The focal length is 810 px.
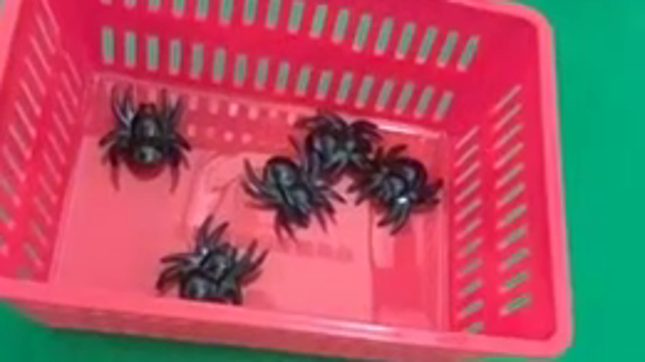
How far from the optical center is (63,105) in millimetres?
250

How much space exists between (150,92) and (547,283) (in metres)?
0.144

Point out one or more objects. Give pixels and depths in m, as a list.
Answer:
- red tray (21, 179): 0.220 m

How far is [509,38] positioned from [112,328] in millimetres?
148

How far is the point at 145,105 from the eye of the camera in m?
0.267

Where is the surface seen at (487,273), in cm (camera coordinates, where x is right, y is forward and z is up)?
(5.1, 24.3, -2.9)

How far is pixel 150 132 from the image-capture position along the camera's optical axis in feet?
0.865

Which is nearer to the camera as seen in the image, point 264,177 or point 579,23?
point 264,177

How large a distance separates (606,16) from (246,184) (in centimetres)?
18.1

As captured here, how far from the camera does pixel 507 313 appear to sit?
226mm

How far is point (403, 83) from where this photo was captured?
0.274 meters

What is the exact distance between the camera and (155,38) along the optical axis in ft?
0.859

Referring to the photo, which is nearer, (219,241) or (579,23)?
(219,241)

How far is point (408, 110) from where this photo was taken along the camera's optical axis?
283mm

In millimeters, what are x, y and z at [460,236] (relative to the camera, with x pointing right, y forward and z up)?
(46, 264, -19)

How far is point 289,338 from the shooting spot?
218 millimetres

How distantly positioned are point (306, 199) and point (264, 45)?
5.0cm
